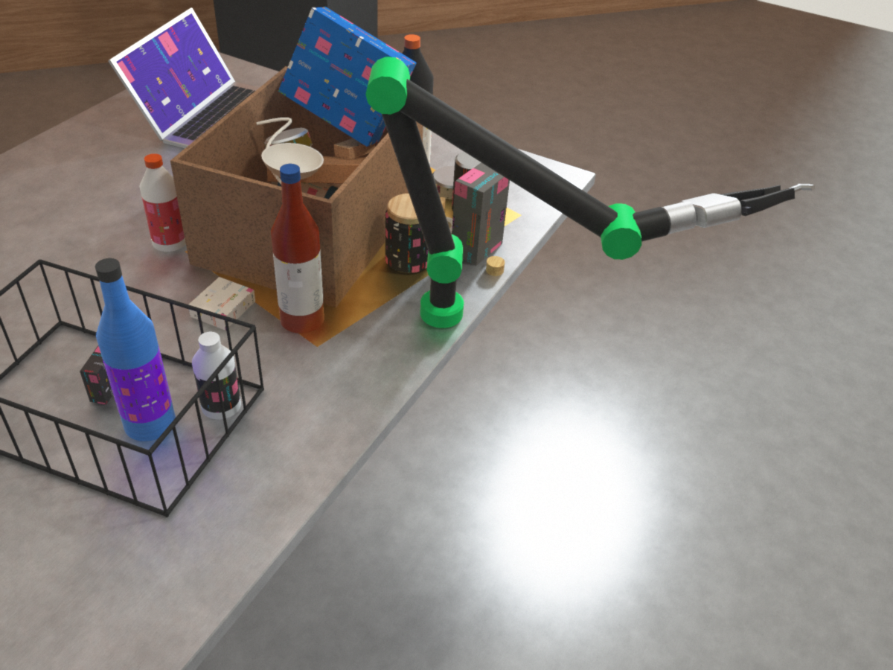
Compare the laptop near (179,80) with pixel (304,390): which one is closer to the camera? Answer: pixel (304,390)
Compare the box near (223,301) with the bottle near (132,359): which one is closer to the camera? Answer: the bottle
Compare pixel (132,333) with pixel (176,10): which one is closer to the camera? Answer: pixel (132,333)
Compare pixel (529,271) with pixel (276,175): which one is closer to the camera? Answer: pixel (276,175)
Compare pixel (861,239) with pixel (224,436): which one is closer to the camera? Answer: pixel (224,436)
